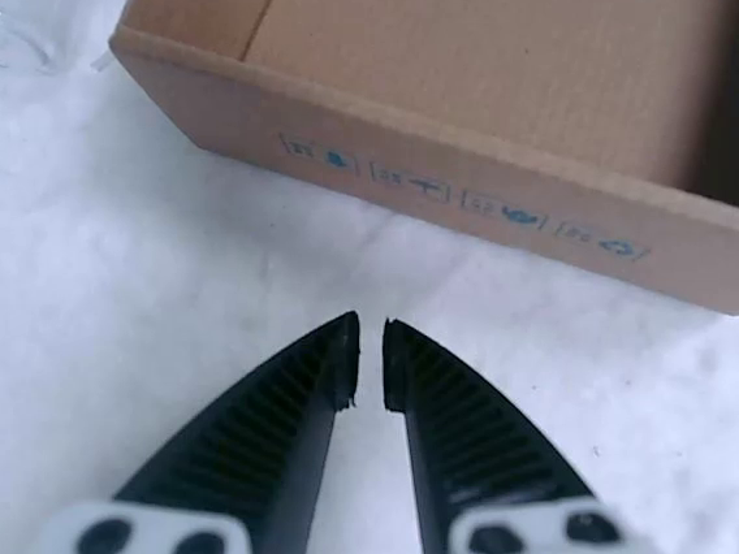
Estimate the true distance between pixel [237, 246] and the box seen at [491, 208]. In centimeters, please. 7.7 centimetres
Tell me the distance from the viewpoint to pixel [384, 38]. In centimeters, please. 18.6 centimetres
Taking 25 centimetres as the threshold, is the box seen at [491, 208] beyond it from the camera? no
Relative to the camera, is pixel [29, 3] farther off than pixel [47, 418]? yes
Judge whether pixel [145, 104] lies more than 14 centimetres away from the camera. yes
